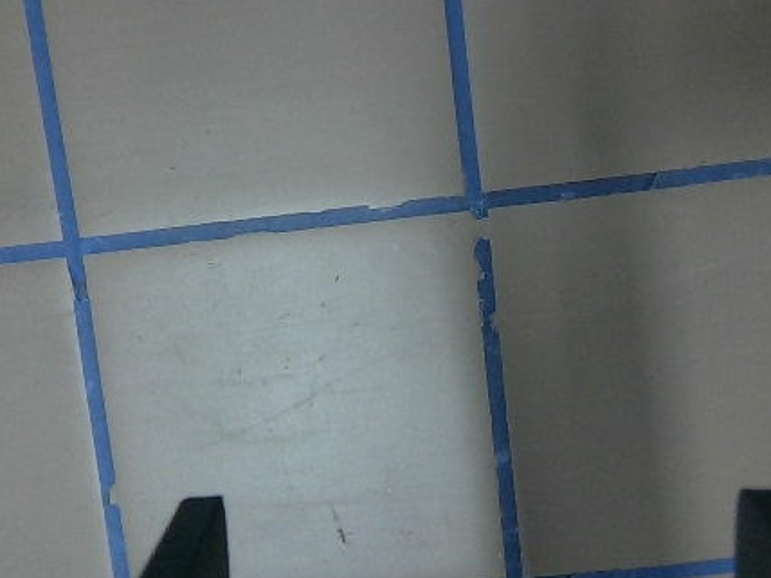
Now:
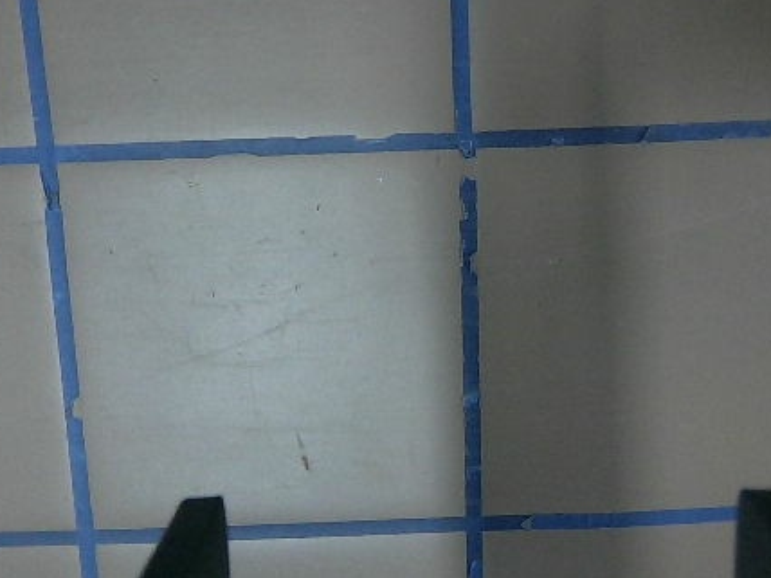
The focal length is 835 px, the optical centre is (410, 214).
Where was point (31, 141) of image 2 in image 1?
[57, 236]
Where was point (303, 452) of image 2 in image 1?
[339, 525]
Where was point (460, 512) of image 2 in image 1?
[500, 576]
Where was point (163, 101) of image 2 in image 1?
[180, 187]
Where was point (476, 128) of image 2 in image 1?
[486, 189]
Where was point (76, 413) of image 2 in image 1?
[113, 500]
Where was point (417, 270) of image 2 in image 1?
[438, 334]
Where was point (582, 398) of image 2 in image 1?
[615, 451]
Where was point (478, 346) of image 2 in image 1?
[506, 405]
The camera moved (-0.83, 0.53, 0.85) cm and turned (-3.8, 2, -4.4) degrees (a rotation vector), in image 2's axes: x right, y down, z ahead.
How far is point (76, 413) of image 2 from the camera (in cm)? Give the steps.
Same point in image 1: (113, 500)
Lens distortion: small
Without the rotation = (113, 500) rotated by (3.8, -2, 4.4) degrees = (67, 418)
Parallax in x = 67 - 76 = -9 px, too small to triangulate
Estimated depth ~ 50.5 cm
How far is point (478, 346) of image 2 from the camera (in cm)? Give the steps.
Same point in image 1: (506, 405)
Lens distortion: small
Without the rotation = (506, 405) rotated by (3.8, -2, 4.4) degrees = (463, 353)
Parallax in x = 463 - 478 = -15 px
Pixels from centre = 463 - 410 = 53 px
Depth = (focal length * move right - pixels from centre * move ahead) / parallax = (835 * (-0.83) - 53 * 0.85) / (-15) = (-693.05 - 45.05) / (-15) = -738.1 / (-15) = 49.2 cm
